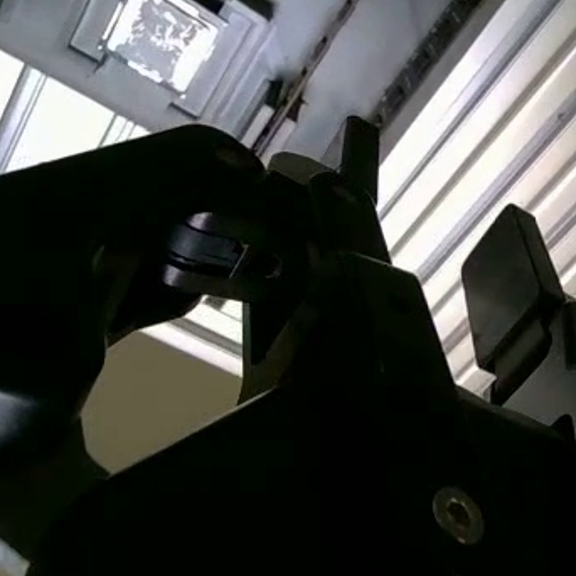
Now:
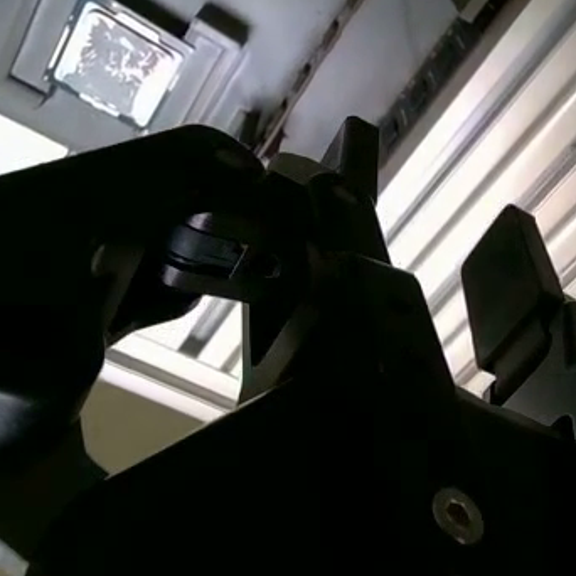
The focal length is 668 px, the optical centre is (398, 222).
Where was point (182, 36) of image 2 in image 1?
[218, 11]
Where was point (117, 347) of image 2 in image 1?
hidden
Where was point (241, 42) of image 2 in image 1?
[268, 18]
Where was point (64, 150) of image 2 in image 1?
[109, 115]
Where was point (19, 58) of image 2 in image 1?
[78, 30]
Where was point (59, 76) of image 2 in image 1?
[112, 46]
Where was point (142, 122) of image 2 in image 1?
[181, 87]
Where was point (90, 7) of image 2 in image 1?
out of view
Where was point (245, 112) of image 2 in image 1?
[269, 80]
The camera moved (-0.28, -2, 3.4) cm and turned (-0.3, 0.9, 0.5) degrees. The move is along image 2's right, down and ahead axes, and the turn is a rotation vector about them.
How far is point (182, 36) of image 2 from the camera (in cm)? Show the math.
Same point in image 1: (218, 11)
Lens distortion: small
Without the rotation = (218, 11) rotated by (0.3, -0.9, -0.5) degrees = (205, 8)
Shift in y = 8 - 36 = -28 px
Pixels from centre = 8 - 222 = -214 px
Depth = (focal length * move down - pixels from centre * move ahead) / shift = (668 * (-2) - (-214) * 3.4) / (-28) = (-1336 - (-727.6)) / (-28) = -608.4 / (-28) = 21.7 cm
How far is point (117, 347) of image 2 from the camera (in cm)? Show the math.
Same point in image 1: hidden, so can't triangulate
Depth ≈ 30.2 cm
